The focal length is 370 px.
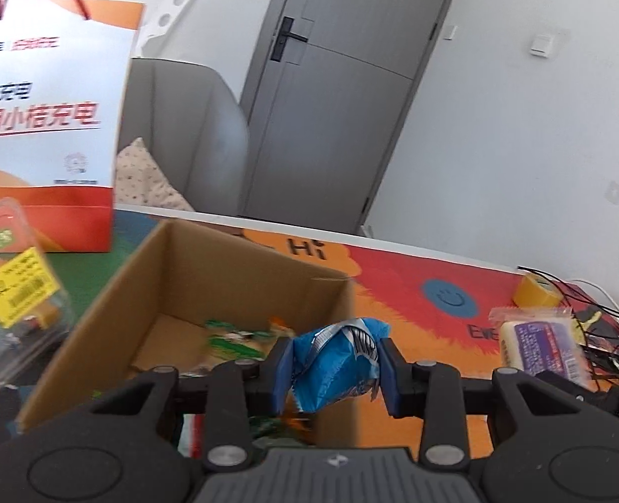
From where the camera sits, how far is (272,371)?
0.351ft

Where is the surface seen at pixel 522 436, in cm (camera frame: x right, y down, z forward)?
(4.1, 3.6, 5.7)

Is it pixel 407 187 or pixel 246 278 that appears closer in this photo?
pixel 246 278

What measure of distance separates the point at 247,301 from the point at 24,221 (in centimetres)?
19.9

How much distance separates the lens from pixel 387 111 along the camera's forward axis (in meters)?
1.858

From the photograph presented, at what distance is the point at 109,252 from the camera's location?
376mm

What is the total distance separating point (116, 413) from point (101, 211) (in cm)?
33.0

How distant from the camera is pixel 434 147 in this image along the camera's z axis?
5.231ft

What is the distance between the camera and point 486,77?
1.271 meters

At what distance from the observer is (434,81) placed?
164.4 cm

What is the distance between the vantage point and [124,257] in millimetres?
378

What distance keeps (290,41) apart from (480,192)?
1.122m

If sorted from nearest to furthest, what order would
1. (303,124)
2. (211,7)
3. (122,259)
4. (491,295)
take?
(122,259)
(491,295)
(211,7)
(303,124)

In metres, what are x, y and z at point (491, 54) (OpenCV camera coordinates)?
(0.730, -0.821, 1.239)

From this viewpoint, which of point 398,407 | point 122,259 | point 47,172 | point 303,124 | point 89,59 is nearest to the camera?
point 398,407

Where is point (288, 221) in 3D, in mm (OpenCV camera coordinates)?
(-120, -169, 2122)

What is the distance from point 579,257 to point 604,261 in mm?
87

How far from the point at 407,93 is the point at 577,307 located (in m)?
1.540

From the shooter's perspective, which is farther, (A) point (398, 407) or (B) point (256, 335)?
(B) point (256, 335)

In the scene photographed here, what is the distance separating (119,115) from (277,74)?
60.93 inches

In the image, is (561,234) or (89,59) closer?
(89,59)

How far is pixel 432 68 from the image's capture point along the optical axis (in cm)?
167.9

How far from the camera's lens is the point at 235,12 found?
145.4 cm
